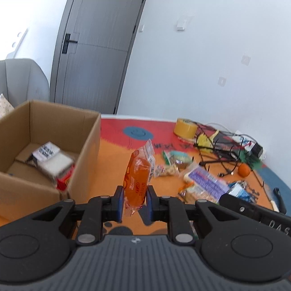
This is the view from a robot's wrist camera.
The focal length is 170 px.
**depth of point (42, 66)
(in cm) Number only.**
136.0

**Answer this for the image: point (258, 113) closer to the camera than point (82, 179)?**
no

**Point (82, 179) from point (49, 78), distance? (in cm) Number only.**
178.5

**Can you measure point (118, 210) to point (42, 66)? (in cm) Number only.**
186.5

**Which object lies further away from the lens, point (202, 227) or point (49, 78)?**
point (49, 78)

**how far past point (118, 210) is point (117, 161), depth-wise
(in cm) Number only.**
25.4

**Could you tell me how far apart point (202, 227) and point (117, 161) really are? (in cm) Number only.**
28.5

